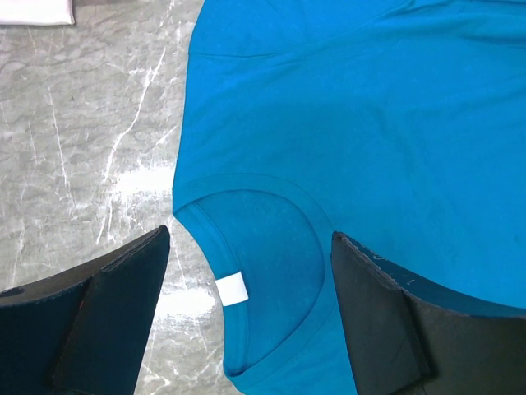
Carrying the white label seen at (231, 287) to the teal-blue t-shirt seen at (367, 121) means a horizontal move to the right in the frame.
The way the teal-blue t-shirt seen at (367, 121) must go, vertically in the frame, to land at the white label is down.
